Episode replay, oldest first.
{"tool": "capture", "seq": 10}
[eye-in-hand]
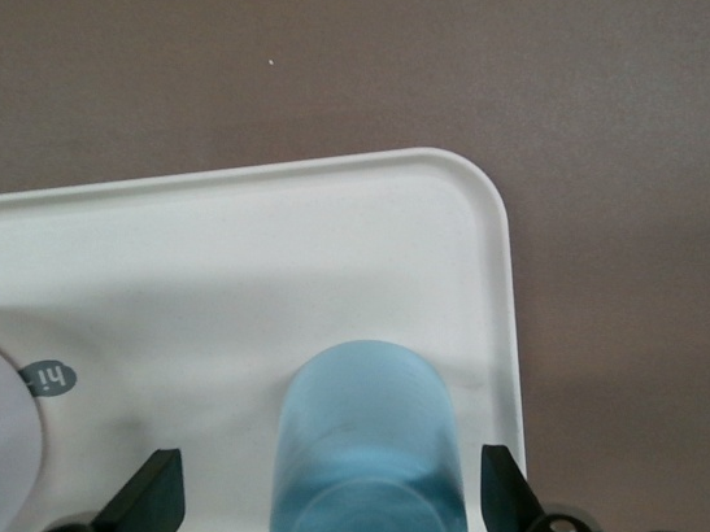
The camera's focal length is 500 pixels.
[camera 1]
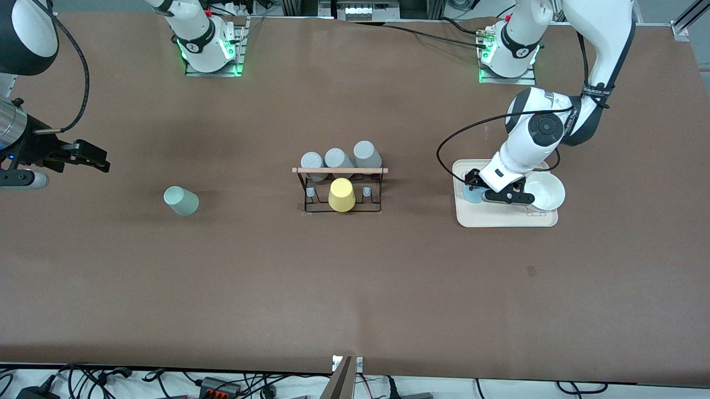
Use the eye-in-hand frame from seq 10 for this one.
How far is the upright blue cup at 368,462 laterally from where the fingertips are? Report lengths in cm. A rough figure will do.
Right by 1 centimeter.
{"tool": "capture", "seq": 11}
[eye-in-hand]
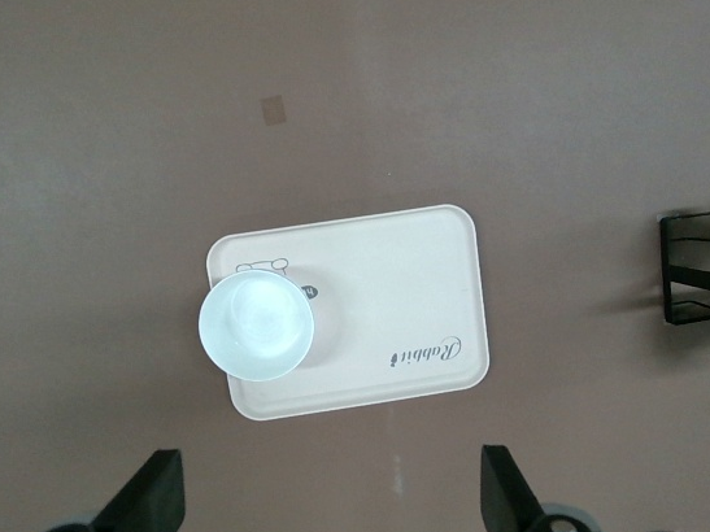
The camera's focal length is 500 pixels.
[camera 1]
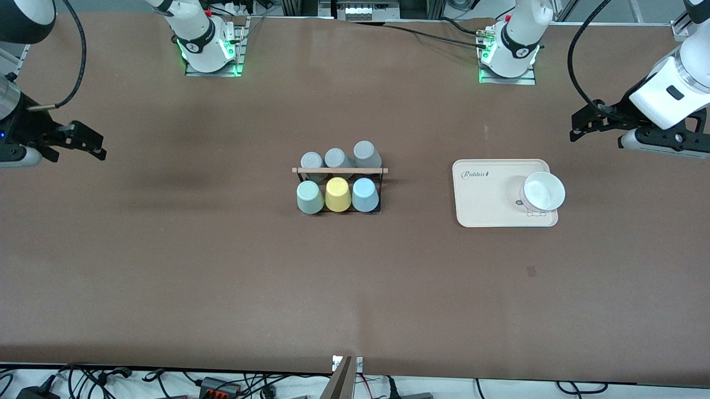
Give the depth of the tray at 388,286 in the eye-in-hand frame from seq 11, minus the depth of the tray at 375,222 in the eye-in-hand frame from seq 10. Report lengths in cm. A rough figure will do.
38 centimeters.
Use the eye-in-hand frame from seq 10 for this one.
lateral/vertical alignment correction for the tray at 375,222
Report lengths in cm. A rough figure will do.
Right by 1 centimeter; up by 8 centimeters.
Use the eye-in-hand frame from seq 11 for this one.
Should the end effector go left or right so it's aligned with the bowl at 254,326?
Left.
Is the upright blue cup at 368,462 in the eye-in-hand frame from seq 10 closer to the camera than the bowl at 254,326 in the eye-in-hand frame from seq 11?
Yes.
